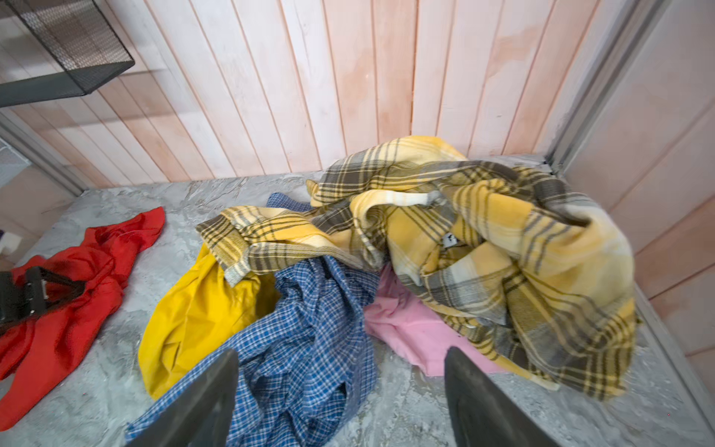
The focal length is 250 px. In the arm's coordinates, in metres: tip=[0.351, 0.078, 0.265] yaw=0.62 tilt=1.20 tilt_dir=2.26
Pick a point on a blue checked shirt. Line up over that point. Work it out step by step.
Blue checked shirt: pixel (309, 371)
Where the gripper would land: (379, 422)
Offset right in the picture ≈ -0.047 m
Offset up in the picture ≈ 0.022 m
Picture right, in the arm's axes = (cos(yaw), sin(yaw)) = (cos(0.62), sin(0.62)) = (0.814, 0.581)
Picture up, in the arm's axes = (-sin(yaw), cos(yaw)) = (-0.581, 0.814)
Move = offset right × picture right + offset up × picture up = -0.047 × (0.814, 0.581) + 0.022 × (-0.581, 0.814) = (-0.051, -0.009) m
New position = tip + move = (0.351, 0.078) + (-0.051, -0.009) = (0.300, 0.069) m
Length of the move = √((-0.051)² + (-0.009)²) = 0.052 m
Lined up already (within 0.02 m)? 0.052 ≥ 0.02, so no
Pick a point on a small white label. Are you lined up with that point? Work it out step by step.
Small white label: pixel (450, 241)
Where the gripper would land: (379, 422)
Offset right in the picture ≈ 0.111 m
Offset up in the picture ≈ 0.160 m
Picture right, in the arm's axes = (cos(yaw), sin(yaw)) = (cos(0.62), sin(0.62)) = (0.814, 0.581)
Picture up, in the arm's axes = (-sin(yaw), cos(yaw)) = (-0.581, 0.814)
Move = offset right × picture right + offset up × picture up = 0.111 × (0.814, 0.581) + 0.160 × (-0.581, 0.814) = (-0.003, 0.195) m
New position = tip + move = (0.351, 0.078) + (-0.003, 0.195) = (0.348, 0.273) m
Length of the move = √((-0.003)² + 0.195²) = 0.195 m
Lined up (within 0.02 m)? 0.195 ≥ 0.02, so no
